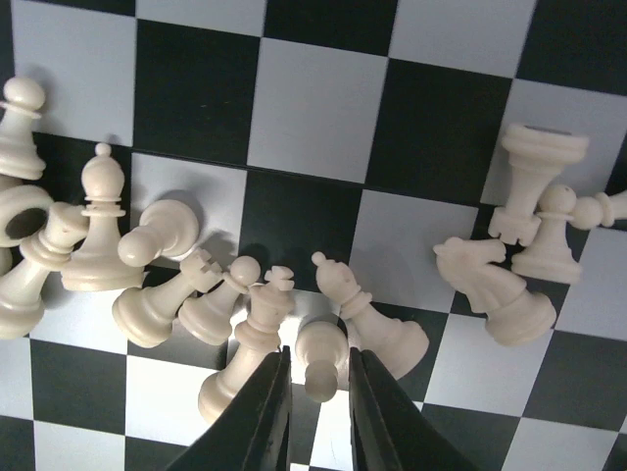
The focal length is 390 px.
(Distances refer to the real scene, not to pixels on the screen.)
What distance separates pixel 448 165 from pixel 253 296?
0.062 meters

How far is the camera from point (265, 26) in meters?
0.093

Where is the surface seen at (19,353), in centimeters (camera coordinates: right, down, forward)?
(-9.3, 3.8, 12.2)

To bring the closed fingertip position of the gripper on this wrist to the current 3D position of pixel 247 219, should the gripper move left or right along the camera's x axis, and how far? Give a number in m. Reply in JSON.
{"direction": "left", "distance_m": 0.020}

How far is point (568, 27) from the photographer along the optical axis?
90mm

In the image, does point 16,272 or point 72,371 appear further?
point 72,371

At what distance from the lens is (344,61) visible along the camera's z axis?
94 mm

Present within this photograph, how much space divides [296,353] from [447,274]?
0.048 metres

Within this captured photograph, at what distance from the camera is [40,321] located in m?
0.118

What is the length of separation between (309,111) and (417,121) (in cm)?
2.8

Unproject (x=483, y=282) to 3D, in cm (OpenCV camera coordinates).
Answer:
(4.5, 1.2, 9.9)

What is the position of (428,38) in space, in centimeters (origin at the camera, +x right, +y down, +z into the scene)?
(2.9, -4.8, 9.2)

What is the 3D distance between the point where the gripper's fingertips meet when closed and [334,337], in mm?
13

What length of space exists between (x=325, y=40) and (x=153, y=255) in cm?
6.6

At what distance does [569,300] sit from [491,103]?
61 mm

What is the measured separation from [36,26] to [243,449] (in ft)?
0.361

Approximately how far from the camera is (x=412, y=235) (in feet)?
0.346

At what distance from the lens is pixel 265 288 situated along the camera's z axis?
0.340 feet

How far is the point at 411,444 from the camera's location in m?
0.052

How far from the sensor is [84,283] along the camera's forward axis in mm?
94

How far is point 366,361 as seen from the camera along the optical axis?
81 mm

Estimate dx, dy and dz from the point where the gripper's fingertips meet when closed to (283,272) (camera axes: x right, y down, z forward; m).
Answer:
(-0.010, -0.024, 0.007)

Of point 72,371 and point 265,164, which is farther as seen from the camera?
point 72,371

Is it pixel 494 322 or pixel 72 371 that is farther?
pixel 72 371

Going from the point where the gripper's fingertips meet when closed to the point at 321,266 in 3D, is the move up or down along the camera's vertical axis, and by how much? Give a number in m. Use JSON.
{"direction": "up", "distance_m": 0.025}
